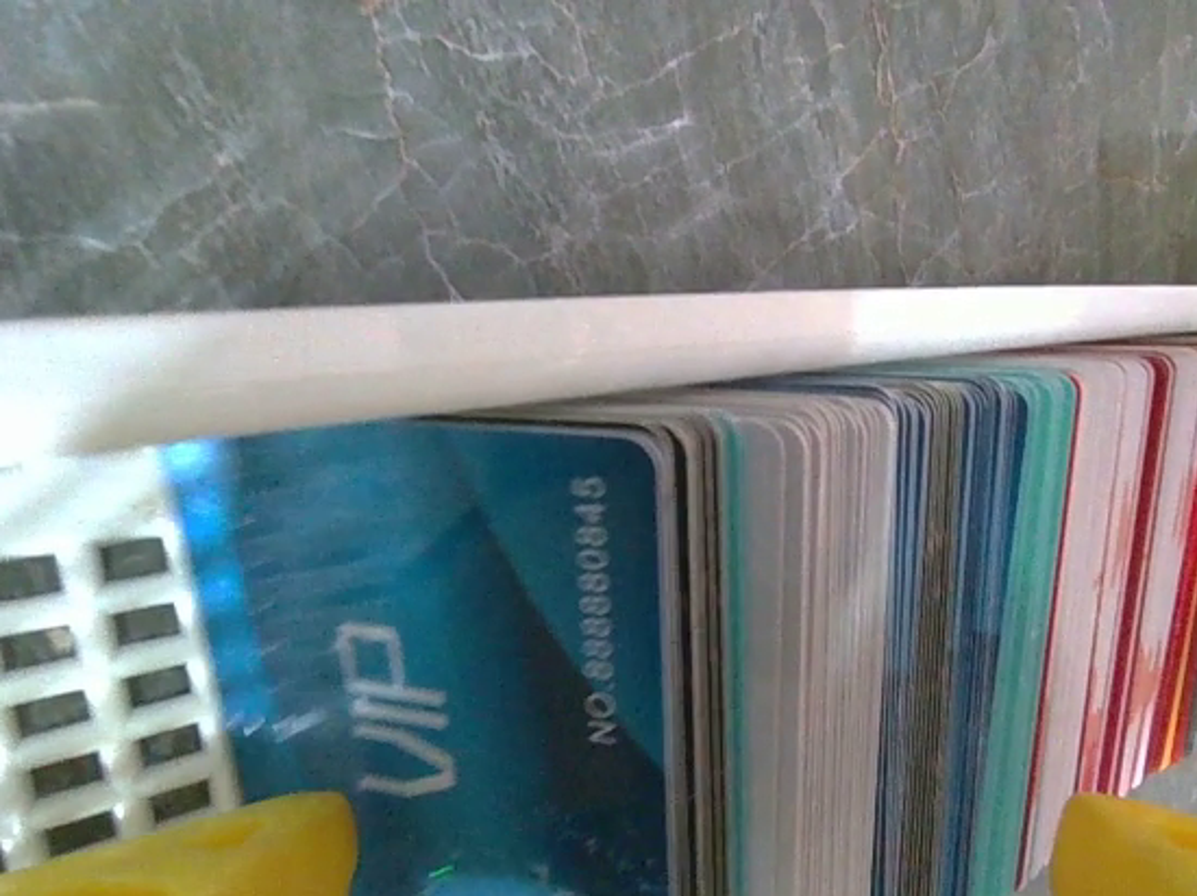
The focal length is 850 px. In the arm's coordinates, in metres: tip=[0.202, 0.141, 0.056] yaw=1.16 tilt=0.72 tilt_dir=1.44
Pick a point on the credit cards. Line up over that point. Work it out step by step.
Credit cards: at (871, 697)
Where the gripper would land: (708, 834)
Error right in the image ≈ 0.019 m
Error up in the image ≈ 0.013 m
Image right, in the arm's axes = (cos(yaw), sin(yaw)) = (cos(1.16), sin(1.16)) = (0.399, 0.917)
Image up, in the arm's axes = (-sin(yaw), cos(yaw)) = (-0.917, 0.399)
Move = error right × image right + error up × image up = 0.019 × (0.399, 0.917) + 0.013 × (-0.917, 0.399) = (-0.004, 0.023) m
Goal = tip + move = (0.202, 0.141) + (-0.004, 0.023) = (0.198, 0.164) m
Length of the move = √((-0.004)² + 0.023²) = 0.023 m
Lined up before moving (within 0.02 m)? 0.023 ≥ 0.02, so no
